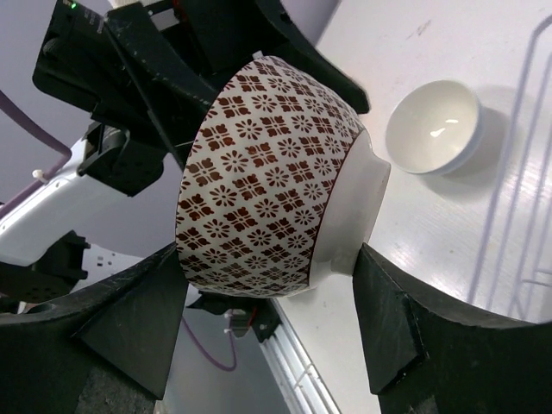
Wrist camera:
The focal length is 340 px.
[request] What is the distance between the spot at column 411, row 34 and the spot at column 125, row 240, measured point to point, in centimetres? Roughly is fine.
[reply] approx. 76 centimetres
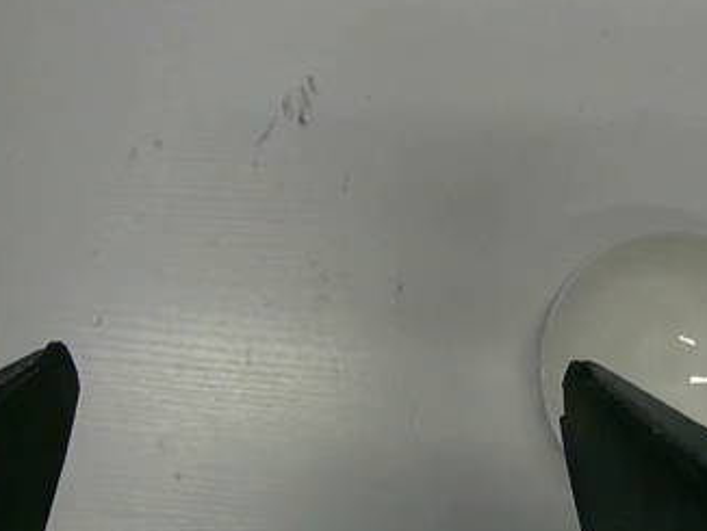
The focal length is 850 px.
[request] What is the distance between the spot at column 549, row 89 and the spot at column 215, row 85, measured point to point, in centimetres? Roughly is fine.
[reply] approx. 17 centimetres
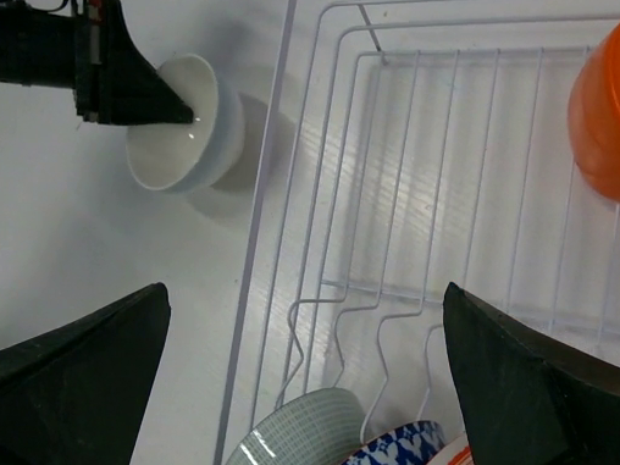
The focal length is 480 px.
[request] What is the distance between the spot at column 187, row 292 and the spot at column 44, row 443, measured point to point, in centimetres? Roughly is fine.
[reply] approx. 39 centimetres
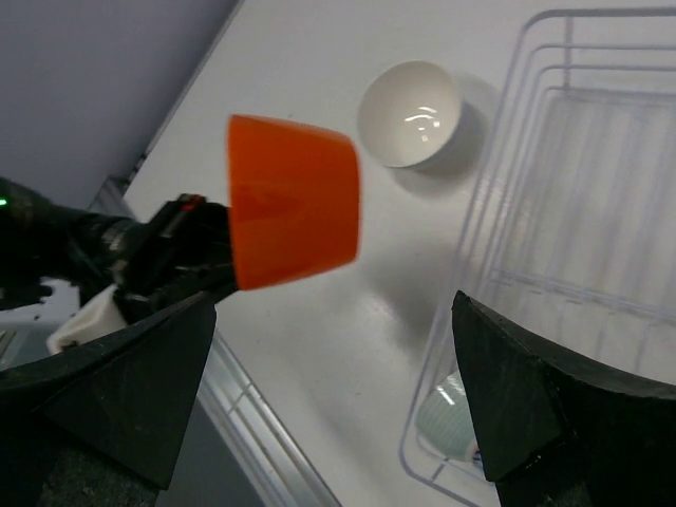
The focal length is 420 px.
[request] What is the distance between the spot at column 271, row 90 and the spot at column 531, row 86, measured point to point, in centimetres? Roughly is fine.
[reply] approx. 36 centimetres
